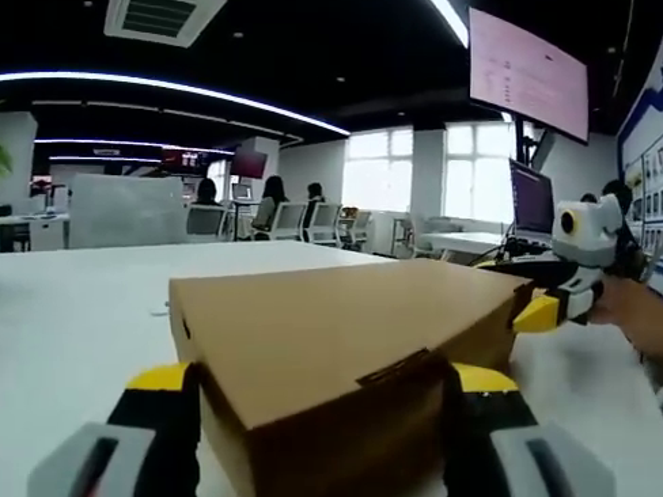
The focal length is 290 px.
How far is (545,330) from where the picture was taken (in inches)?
7.09

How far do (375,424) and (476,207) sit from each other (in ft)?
16.722

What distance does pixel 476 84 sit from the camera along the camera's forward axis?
2.272 ft

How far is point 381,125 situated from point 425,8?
357.5 cm

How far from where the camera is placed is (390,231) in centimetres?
503.8

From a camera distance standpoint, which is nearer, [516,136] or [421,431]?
[421,431]

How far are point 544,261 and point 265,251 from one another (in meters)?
0.765

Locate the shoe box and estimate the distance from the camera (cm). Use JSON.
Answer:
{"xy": [340, 383], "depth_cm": 8.7}

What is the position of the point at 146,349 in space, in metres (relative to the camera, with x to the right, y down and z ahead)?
(-0.187, 0.105, 0.234)

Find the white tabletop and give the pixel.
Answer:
[38, 336]

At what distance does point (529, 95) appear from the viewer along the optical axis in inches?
27.33

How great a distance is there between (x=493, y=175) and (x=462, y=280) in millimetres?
4984

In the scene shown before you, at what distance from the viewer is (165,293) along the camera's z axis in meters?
0.403

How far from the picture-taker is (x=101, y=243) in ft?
2.426

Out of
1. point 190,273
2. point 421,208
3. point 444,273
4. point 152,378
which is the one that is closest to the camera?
point 152,378

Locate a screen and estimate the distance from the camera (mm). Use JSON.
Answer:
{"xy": [526, 75], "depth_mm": 671}

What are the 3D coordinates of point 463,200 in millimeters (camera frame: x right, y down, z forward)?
(2336, -835, 4608)

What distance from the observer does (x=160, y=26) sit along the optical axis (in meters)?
1.575

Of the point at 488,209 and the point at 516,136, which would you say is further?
the point at 488,209

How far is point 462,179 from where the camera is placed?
460.3 cm
